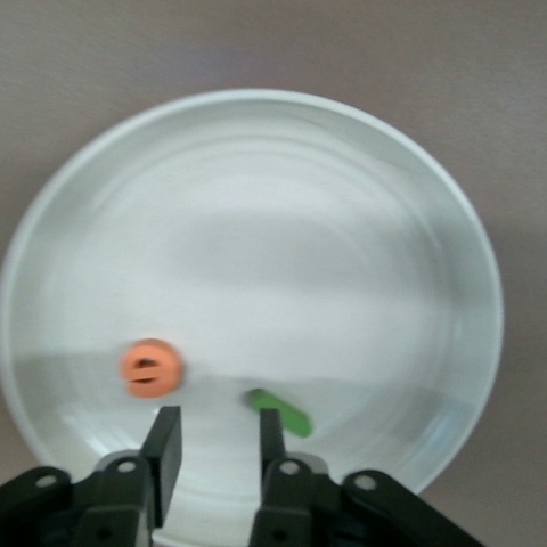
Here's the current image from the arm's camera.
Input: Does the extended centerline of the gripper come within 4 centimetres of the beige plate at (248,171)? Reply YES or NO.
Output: NO
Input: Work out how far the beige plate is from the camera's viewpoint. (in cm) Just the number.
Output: 17.4
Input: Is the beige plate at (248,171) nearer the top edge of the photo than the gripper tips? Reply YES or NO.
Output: YES
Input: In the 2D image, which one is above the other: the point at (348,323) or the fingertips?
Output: the point at (348,323)
